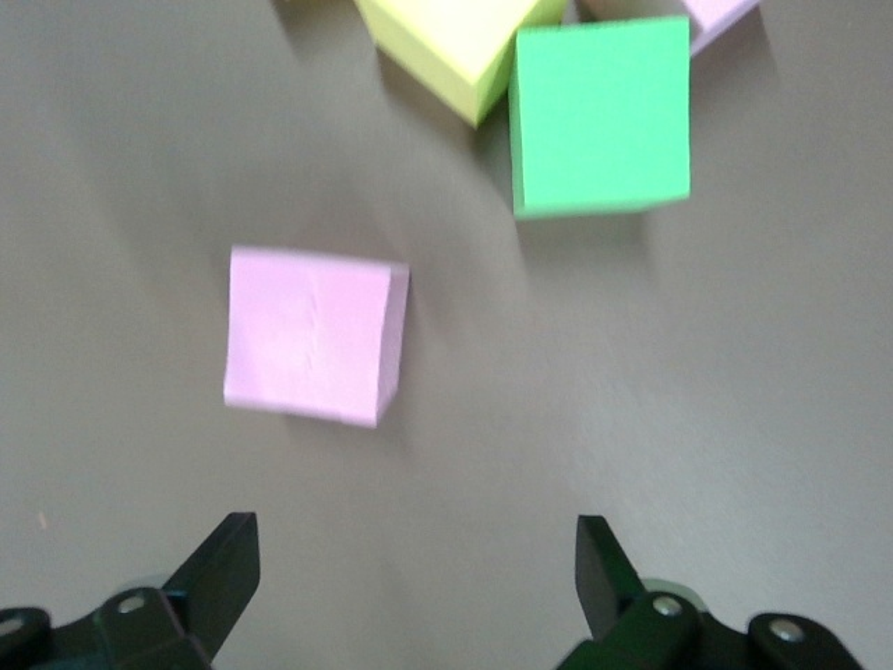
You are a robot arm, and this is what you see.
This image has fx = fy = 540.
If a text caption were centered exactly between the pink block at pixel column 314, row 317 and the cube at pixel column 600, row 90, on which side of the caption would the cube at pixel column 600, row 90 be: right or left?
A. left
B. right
B.
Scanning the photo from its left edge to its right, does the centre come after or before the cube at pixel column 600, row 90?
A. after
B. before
B.
